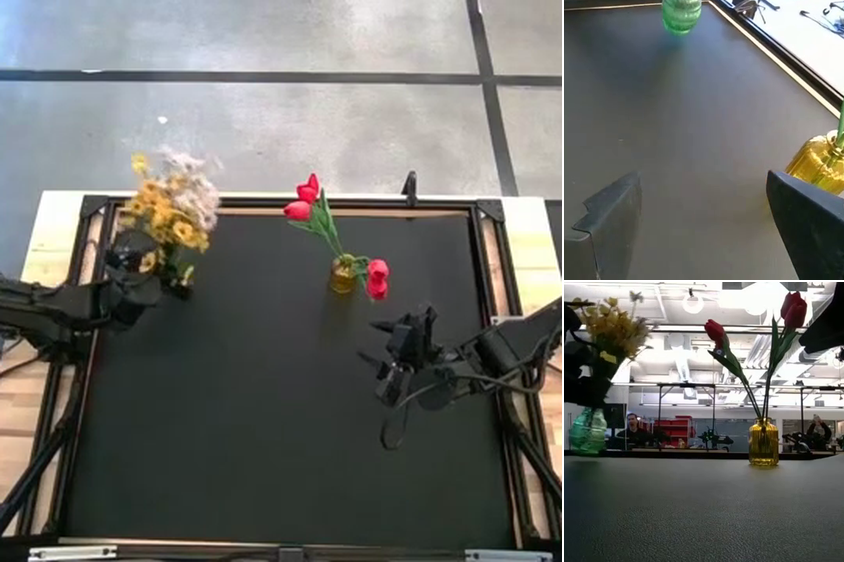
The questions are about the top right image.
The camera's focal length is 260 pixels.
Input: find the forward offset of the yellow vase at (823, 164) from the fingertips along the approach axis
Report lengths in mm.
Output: approx. 141 millimetres
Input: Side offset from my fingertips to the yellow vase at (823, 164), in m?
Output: right 0.127 metres
